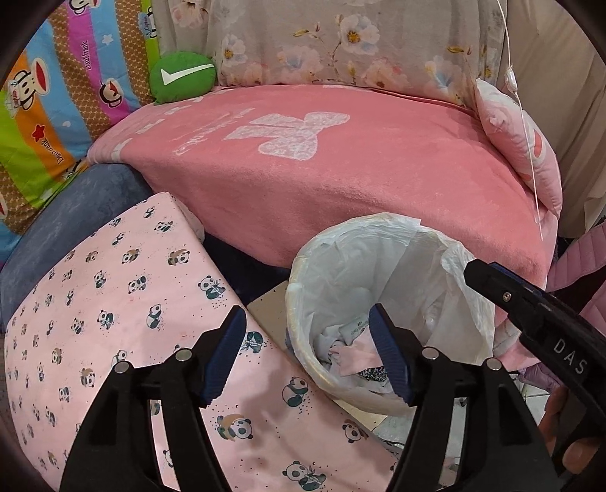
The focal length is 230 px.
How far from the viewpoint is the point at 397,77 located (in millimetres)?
635

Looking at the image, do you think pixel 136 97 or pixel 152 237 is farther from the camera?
pixel 136 97

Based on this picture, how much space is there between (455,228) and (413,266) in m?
0.09

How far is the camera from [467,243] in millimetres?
282

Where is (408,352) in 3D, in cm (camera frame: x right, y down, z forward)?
(3.8, 4.0, 7.7)

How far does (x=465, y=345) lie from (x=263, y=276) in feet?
1.49

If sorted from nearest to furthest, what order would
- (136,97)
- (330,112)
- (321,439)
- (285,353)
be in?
1. (321,439)
2. (285,353)
3. (330,112)
4. (136,97)

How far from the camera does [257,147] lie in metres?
0.38

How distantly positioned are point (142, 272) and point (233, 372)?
19.6 centimetres

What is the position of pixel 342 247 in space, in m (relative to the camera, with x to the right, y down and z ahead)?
(0.045, -0.001, 0.311)

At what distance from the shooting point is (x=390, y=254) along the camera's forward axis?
1.100 ft

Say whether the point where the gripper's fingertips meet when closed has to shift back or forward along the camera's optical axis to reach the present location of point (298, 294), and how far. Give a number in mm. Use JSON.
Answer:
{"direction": "forward", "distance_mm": 101}

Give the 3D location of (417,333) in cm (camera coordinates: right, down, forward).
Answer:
(18.7, 14.6, 34.8)

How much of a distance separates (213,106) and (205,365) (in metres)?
0.83

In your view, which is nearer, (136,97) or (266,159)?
(266,159)

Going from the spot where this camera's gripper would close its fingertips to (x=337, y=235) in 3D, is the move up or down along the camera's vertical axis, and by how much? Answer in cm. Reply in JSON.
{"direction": "up", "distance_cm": 5.0}

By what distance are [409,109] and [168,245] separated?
27.87 inches

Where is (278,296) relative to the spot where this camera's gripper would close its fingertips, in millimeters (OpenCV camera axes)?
(-67, 72, 376)

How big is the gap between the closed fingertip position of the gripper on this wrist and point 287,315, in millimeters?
92

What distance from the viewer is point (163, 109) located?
69.8cm

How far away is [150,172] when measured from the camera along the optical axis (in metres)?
0.49

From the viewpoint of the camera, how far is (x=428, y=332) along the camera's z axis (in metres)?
0.31

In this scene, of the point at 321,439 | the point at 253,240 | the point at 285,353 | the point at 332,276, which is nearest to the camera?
the point at 321,439

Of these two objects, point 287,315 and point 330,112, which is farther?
point 330,112

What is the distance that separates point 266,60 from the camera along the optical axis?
0.75 meters

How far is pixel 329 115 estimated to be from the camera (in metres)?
0.50

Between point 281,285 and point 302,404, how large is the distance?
36.3 cm
